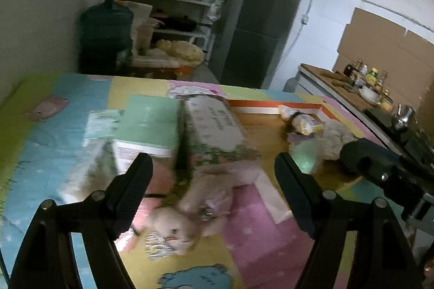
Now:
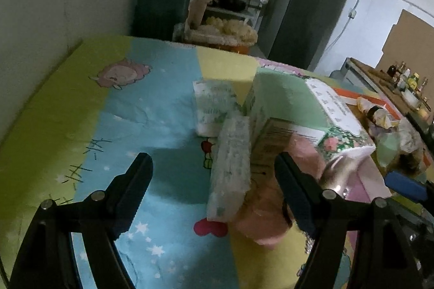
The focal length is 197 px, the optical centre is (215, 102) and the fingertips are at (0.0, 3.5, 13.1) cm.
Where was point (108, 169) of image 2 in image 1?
[26, 181]
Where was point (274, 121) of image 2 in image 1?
[120, 143]
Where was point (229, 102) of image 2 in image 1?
[109, 128]
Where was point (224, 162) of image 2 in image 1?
[69, 173]
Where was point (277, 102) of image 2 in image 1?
[130, 125]
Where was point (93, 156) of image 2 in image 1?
[19, 172]
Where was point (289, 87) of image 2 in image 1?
[152, 110]
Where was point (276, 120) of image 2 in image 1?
[122, 142]
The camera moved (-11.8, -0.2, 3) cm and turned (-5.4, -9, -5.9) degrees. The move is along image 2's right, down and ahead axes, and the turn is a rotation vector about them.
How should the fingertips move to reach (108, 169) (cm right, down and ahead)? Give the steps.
In image 1: (26, 181)
Lens distortion: too large to triangulate
Depth by eye ~ 15.1 cm
Right of the camera ~ -9.6 cm
Down from the camera ~ 6.0 cm
From the fingertips = (right, down, depth) - fingertips = (-9.6, 6.0, 15.1) - (0.0, 3.5, 13.1) = (-9.6, 2.5, 2.0) cm
If I closed now, would that point be between the fingertips? no
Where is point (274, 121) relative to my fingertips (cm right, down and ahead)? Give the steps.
In image 1: (120, 143)
Lens distortion: too large to triangulate
Depth by eye ~ 15.6 cm
Right of the camera ~ 4.8 cm
Down from the camera ~ 1.6 cm
From the fingertips = (right, down, depth) - fingertips = (4.8, 1.6, 15.6) - (0.0, 3.5, 13.1) = (4.8, -1.9, 2.5) cm
If I closed now, would that point be between the fingertips? no
